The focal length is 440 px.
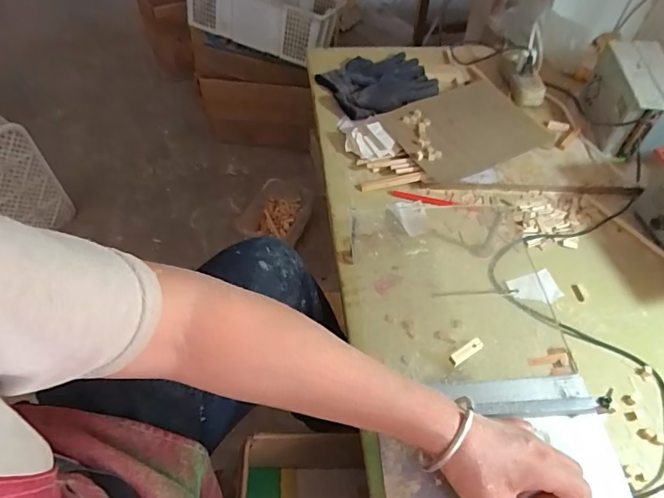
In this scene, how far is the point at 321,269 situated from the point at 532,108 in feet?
2.533

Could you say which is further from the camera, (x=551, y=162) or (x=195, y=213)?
(x=195, y=213)

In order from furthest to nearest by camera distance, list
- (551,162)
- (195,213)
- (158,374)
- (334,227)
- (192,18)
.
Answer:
(195,213), (192,18), (551,162), (334,227), (158,374)

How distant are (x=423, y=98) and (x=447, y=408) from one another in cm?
64.6

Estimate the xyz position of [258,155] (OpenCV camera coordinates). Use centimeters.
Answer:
(-26.4, -33.5, 167.0)

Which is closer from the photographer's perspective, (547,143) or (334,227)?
(334,227)

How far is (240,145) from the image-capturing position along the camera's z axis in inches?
66.17

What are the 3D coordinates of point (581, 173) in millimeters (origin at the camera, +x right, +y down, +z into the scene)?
(434, -130, 762)

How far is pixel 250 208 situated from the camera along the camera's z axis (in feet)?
5.214

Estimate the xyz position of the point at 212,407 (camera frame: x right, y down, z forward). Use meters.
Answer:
(-0.131, 0.174, 0.482)

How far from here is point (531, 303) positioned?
0.608 meters

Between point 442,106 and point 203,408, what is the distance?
65.8 centimetres

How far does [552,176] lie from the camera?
75.7cm

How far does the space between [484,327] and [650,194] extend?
16.46 inches

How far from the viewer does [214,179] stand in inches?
68.01

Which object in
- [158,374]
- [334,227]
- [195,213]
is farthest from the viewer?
[195,213]

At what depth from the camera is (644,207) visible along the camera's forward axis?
2.268 feet

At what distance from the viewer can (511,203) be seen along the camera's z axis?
745 mm

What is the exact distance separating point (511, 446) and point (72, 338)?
0.314m

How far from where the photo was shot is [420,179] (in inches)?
29.13

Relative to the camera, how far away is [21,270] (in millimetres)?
236

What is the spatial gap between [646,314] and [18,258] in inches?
28.38

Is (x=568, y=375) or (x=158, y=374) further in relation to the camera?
(x=568, y=375)
